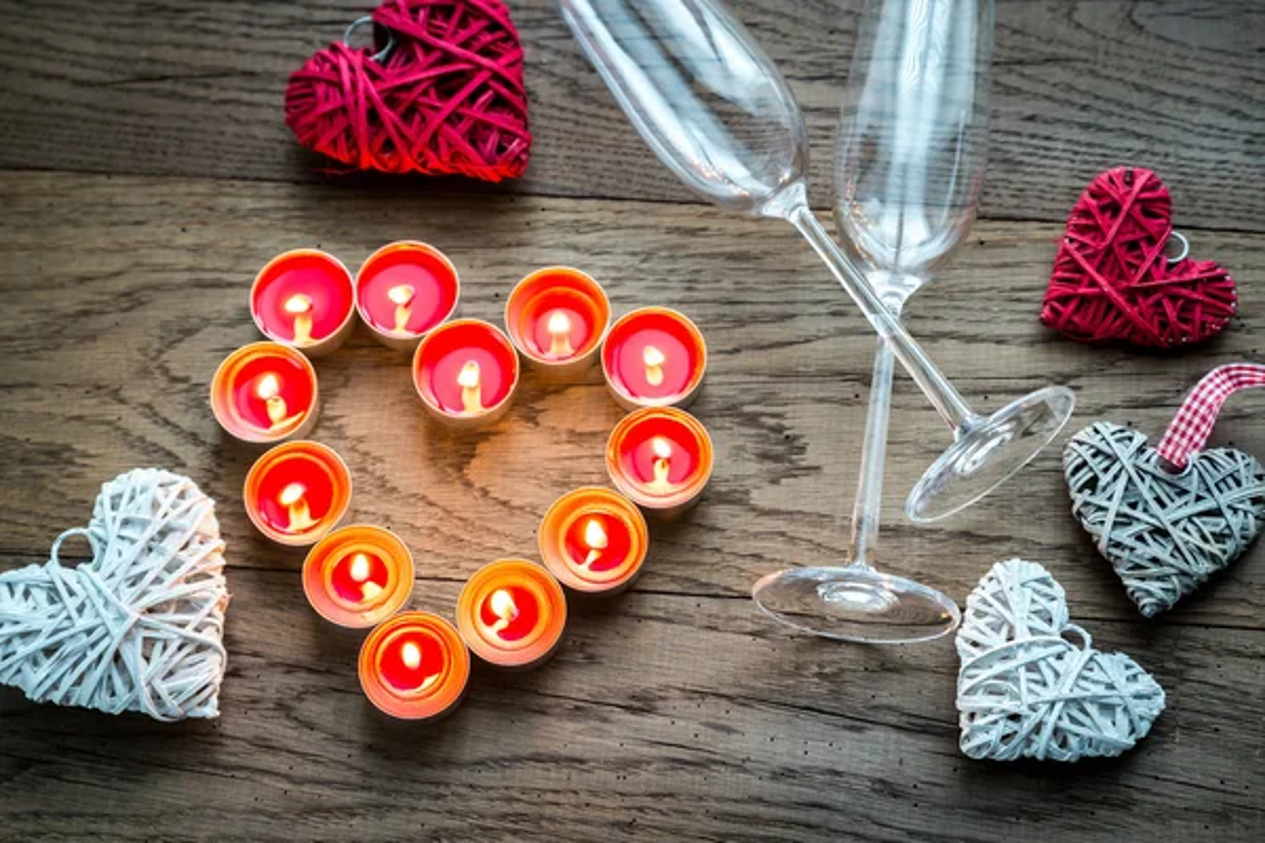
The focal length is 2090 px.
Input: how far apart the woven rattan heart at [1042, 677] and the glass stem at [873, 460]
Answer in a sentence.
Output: I'd say 94mm.
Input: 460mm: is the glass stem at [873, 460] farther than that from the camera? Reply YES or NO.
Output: YES
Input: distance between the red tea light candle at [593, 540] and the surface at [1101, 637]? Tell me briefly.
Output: About 184mm.
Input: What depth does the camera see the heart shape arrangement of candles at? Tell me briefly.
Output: Roughly 763mm from the viewpoint.
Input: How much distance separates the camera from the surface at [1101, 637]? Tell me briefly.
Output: About 741mm.
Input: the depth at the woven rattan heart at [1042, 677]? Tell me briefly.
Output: 713mm or so.
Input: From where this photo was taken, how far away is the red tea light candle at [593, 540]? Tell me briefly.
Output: Looks like 736mm.
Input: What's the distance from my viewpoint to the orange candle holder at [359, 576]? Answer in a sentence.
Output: The depth is 735mm.
